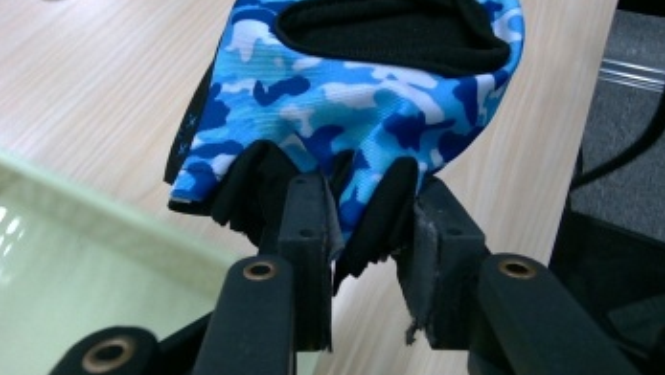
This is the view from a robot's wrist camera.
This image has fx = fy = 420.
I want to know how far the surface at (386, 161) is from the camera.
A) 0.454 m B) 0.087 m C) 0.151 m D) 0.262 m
B

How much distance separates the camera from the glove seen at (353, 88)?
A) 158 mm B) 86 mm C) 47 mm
B

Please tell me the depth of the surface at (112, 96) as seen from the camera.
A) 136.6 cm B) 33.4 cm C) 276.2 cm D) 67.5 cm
B

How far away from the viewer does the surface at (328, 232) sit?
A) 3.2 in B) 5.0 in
A

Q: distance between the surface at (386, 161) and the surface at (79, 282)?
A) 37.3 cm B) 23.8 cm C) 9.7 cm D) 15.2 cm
B

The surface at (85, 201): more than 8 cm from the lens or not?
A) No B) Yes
B

